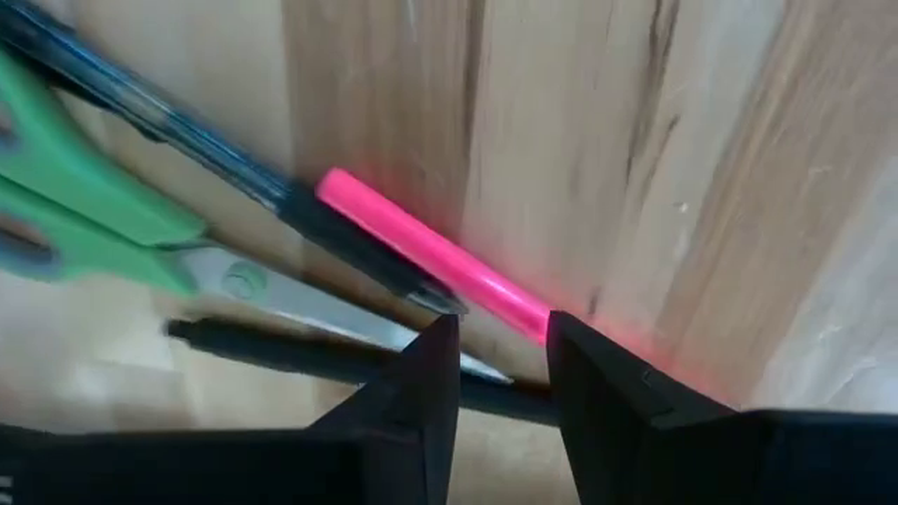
If the dark pen seen at (x=38, y=39) were stacked directly on top of the pink marker seen at (x=469, y=278), which way would the dark pen seen at (x=38, y=39) have to shift sideways in the image: right or left?
right
Is 'go right' good advice for getting the gripper to the dark pen seen at (x=38, y=39), judging by the camera view?
no
